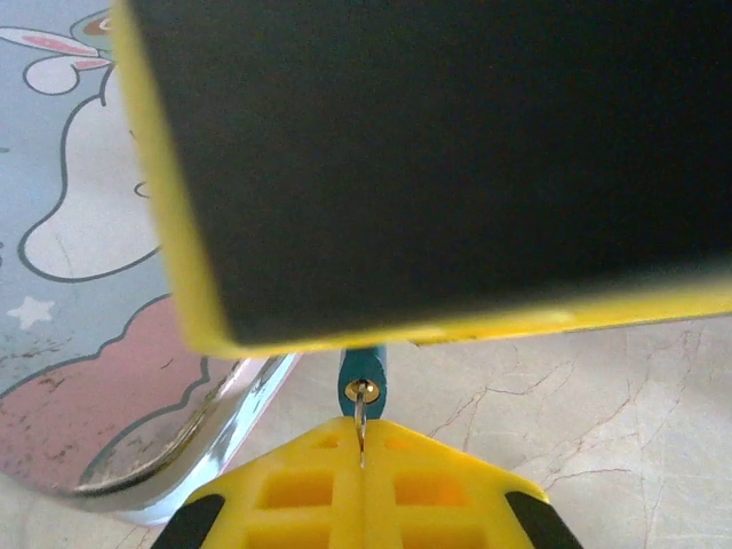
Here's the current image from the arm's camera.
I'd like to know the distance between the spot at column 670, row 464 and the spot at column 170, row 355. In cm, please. The distance is about 18.4 cm.
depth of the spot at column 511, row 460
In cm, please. It's roughly 15.3 cm from the lens.
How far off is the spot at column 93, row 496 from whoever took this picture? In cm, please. The spot at column 93, row 496 sits about 12.0 cm away.
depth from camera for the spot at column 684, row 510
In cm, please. Depth: 15.7 cm.
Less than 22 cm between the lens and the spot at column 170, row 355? Yes
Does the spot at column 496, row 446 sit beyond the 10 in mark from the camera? No
